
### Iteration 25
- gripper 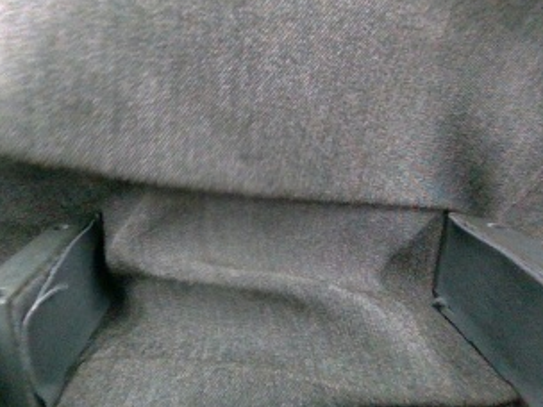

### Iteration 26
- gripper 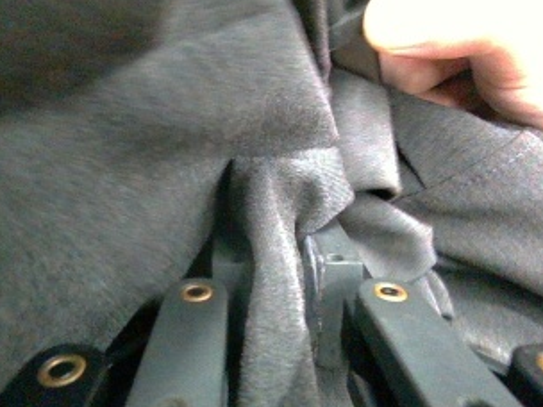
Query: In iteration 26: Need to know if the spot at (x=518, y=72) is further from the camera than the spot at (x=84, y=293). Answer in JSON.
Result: {"result": true}
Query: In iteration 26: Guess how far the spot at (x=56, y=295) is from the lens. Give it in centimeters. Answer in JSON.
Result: {"result_cm": 7.8}
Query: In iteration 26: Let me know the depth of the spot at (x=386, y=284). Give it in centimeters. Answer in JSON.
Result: {"result_cm": 7.7}
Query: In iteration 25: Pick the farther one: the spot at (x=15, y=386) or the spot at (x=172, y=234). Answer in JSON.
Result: {"result": "spot at (x=172, y=234)"}
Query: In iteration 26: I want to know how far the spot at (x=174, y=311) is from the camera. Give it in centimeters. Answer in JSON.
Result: {"result_cm": 6.8}
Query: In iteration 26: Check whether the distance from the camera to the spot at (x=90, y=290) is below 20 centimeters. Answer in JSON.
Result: {"result": true}
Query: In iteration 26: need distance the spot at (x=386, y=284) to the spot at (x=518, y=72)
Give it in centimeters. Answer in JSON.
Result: {"result_cm": 9.7}
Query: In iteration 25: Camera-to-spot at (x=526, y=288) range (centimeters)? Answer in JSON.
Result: {"result_cm": 8.0}
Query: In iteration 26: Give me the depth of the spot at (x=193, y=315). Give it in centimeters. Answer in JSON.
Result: {"result_cm": 6.7}
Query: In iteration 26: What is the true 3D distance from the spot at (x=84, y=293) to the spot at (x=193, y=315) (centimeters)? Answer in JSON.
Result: {"result_cm": 2.9}
